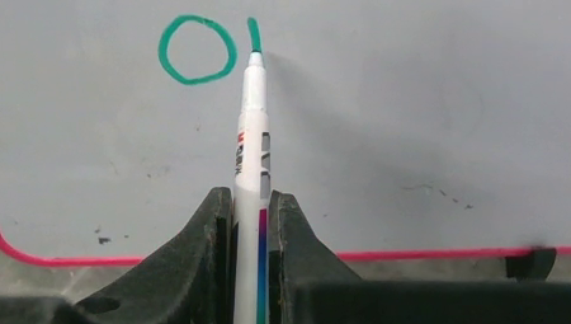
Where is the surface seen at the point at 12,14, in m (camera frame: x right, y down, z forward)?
(-0.098, -0.053, 0.193)

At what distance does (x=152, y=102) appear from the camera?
0.736 feet

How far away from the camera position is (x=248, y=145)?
0.517 ft

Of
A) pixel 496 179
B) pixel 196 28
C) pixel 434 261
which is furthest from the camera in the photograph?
pixel 434 261

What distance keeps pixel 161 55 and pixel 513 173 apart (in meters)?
0.17

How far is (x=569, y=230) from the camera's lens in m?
0.30

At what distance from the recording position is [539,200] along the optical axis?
28.1cm

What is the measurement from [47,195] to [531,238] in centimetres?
24.9

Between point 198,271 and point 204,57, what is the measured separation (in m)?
0.13

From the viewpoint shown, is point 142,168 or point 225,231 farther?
point 142,168

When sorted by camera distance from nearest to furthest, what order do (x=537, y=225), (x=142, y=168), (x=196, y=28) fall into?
(x=196, y=28)
(x=142, y=168)
(x=537, y=225)

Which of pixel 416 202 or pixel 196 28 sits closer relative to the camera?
pixel 196 28

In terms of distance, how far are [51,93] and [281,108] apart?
0.09 metres

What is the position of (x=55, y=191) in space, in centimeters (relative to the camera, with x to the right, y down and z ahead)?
(-10.7, 1.3, 25.3)

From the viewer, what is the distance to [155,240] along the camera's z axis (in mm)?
282

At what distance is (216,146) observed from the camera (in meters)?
0.24

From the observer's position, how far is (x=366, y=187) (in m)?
0.27

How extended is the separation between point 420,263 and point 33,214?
21.3 centimetres

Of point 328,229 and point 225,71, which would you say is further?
point 328,229

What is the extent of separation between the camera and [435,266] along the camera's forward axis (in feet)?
1.08

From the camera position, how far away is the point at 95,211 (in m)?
0.26

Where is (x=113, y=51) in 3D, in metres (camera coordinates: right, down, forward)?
(-0.065, -0.042, 0.206)

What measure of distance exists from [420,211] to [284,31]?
12.6cm
